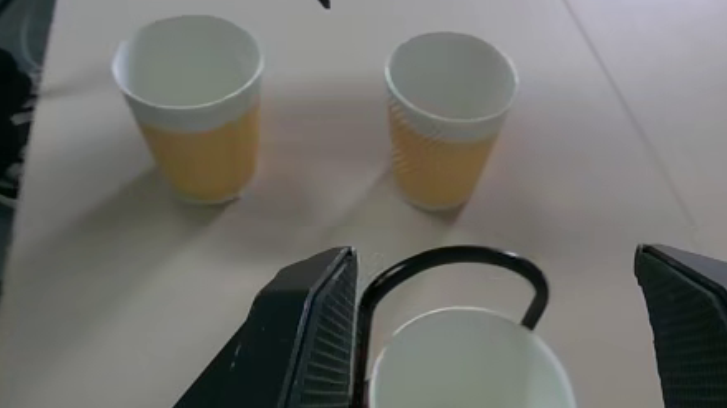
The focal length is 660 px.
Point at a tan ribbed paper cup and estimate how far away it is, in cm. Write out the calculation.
Location: (189, 71)
Edge pixels: (166, 20), (246, 185)
Size in pixels = √((246 - 166)² + (185 - 20)²) = 183 px
Real size ≈ 10.0 cm
Distance from the camera = focal length · real size / size in pixels = 660 · 10.0 / 183 = 36.1 cm
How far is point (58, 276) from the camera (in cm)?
33.6
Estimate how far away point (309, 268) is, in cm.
9.0
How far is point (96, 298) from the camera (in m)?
0.332
